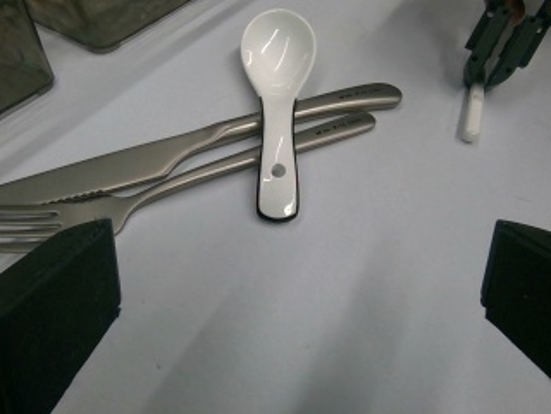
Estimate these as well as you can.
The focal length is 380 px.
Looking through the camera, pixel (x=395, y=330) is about 13.6 centimeters away.
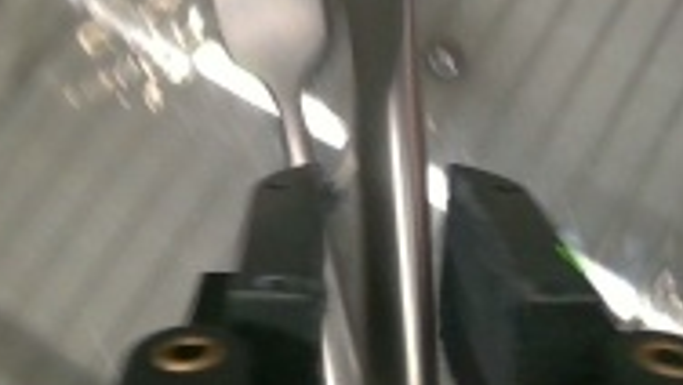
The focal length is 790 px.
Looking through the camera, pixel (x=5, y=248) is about 15.7 centimeters away.
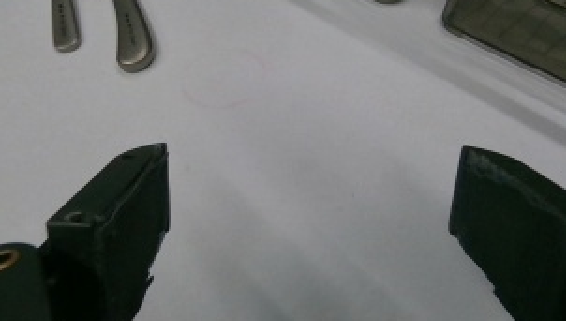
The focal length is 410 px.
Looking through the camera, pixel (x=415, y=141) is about 16.3 centimeters away.
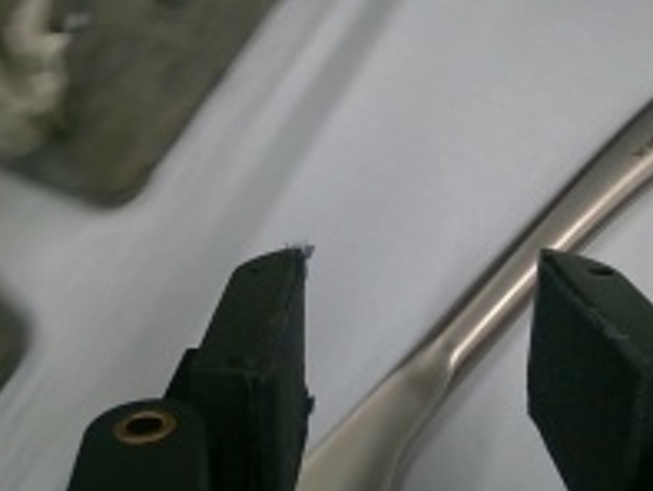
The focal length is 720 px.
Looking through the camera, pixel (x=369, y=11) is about 20.1 centimeters away.
